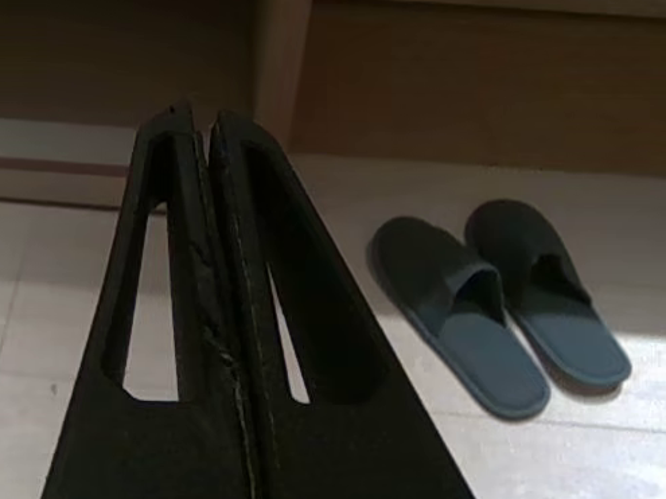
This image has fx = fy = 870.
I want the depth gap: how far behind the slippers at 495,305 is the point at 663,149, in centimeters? Just about 27.8cm.
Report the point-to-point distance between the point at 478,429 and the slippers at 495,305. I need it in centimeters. It's about 14.2cm.
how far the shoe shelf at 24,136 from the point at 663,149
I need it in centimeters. Straight line: 85.6cm.
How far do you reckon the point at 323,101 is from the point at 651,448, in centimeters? Close to 58.7cm.
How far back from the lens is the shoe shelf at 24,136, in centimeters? It's about 100.6cm away.
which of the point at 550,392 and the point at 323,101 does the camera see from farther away The point at 323,101, it's more distant.
